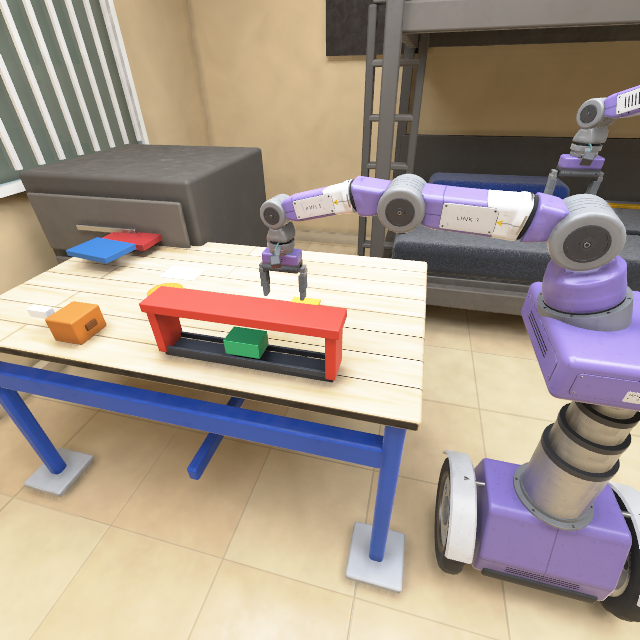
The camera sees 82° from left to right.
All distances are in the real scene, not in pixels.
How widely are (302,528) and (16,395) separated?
3.618 feet

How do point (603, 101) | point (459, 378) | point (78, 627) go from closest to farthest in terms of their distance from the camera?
1. point (603, 101)
2. point (78, 627)
3. point (459, 378)

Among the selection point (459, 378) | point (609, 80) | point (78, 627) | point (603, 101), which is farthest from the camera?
point (609, 80)

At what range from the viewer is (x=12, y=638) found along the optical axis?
1066 millimetres

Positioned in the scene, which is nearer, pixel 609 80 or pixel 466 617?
pixel 466 617

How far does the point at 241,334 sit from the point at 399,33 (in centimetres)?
141.1

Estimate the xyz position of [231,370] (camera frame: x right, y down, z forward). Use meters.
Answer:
(-0.218, 0.125, 0.899)

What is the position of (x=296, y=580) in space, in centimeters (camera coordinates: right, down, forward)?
(-7.6, 84.1, 117.5)

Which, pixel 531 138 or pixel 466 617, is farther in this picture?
pixel 531 138

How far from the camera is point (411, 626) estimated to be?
42.26 inches

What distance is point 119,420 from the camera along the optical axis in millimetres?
1734

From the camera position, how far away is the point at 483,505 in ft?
3.439

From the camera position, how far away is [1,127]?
160.7 centimetres

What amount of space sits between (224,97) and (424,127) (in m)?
1.669

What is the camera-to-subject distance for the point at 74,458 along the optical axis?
1.530m

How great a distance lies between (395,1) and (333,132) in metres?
1.621

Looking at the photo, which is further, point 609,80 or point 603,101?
point 609,80

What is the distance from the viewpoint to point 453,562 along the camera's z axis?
1032 millimetres

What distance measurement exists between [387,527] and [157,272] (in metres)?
1.156

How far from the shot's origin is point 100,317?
40.86 inches

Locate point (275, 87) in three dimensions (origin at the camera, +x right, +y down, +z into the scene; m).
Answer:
(-0.356, -1.862, 2.916)

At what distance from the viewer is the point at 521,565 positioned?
1007 millimetres

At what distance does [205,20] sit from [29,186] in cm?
211.4
